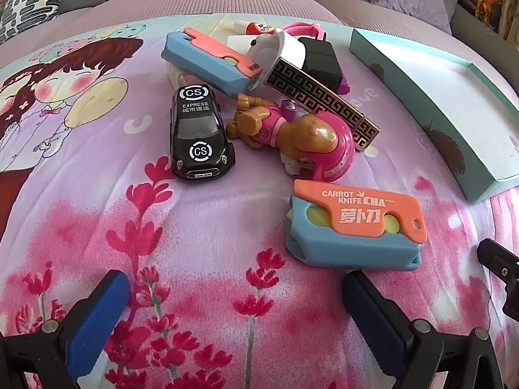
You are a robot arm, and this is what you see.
(1) If this image were projected onto a thin translucent screen, which side of the black toy car would the gold-patterned black bar seem to be on, right or left, to someone standing beside the projector?
Solution: right
(2) If the gold-patterned black bar were turned to face toward the black toy car, which way would it face in the image, left or right?
Solution: left
(3) If you convert top-origin pixel y to y-up coordinates using y' = height - y, which has the smaller y', the gold-patterned black bar or the black toy car?
Solution: the black toy car
(4) If fog creeps into the image from the bottom edge, which of the black toy car or the gold-patterned black bar is swallowed first?
Solution: the black toy car
